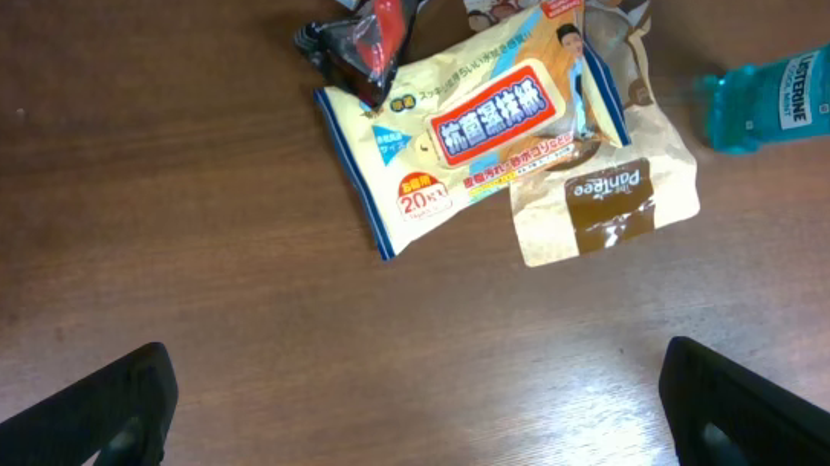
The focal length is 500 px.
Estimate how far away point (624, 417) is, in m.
0.415
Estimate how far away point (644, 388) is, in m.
0.420
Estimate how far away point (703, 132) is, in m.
0.451
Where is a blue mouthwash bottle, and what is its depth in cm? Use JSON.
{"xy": [829, 90], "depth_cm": 35.1}
